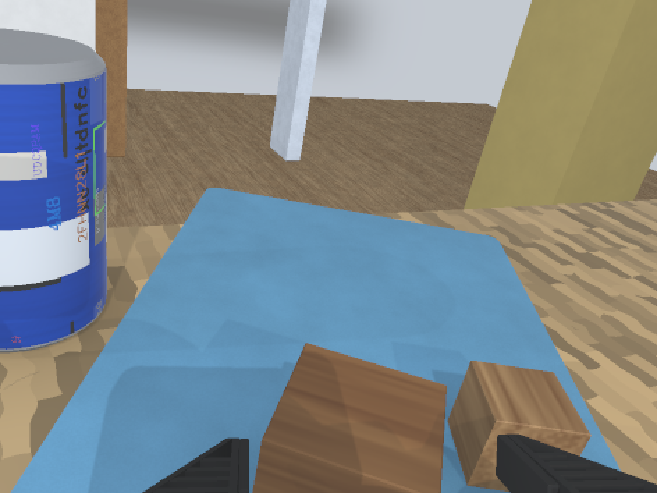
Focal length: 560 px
The block at [348, 461]: offset from the fingertips, in the hand frame? Tell me briefly.
About 6mm left, 2mm down and 2mm forward.
left/right distance from the fingertips to the cube at [514, 411]
Tell me briefly.
Something like 56mm right.
To line the hand up with point [524, 300], how far left or right, and how far up or down? Tell me briefly.
The offset is 123mm right and 4mm up.
Please report the left/right offset of point [226, 227] from the gripper. Tell me briefly.
Best guess: 44mm left.
